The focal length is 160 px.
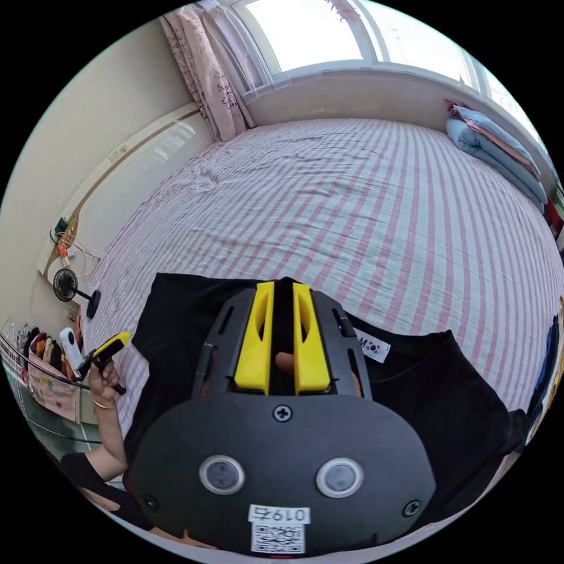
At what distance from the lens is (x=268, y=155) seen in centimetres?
51.3

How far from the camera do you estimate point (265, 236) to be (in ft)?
0.98

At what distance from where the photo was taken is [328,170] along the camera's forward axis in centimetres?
35.0

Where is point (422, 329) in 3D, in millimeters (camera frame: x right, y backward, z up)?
(163, -152, -50)

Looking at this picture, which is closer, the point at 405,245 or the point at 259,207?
the point at 405,245

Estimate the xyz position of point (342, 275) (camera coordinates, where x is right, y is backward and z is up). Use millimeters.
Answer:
(78, -215, 16)

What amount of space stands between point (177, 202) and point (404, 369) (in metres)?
0.89

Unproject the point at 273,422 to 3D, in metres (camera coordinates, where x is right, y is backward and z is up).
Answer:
(-0.004, -0.042, -0.043)

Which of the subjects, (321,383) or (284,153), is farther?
(284,153)

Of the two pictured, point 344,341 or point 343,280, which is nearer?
point 344,341

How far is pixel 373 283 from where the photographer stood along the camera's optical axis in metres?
0.20

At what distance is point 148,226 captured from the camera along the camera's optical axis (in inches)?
23.20

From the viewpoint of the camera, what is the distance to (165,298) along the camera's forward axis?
12.27 inches

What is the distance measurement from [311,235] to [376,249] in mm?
105

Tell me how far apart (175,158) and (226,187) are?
100.5cm

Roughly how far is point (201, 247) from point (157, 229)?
384 mm

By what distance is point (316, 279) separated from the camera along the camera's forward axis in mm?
222

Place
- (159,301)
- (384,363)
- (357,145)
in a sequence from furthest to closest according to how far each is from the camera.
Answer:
(357,145) > (159,301) > (384,363)

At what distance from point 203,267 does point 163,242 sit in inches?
11.01

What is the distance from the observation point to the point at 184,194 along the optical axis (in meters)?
0.61

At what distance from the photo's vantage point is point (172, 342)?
0.809 ft

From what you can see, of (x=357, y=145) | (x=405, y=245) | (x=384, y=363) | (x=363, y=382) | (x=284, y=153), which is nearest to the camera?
(x=363, y=382)

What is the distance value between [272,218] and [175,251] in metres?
0.29
